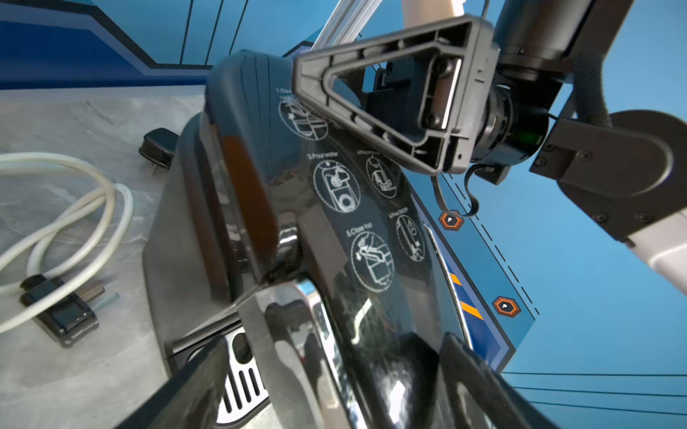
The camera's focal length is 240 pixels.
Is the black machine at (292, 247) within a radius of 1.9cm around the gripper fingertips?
no
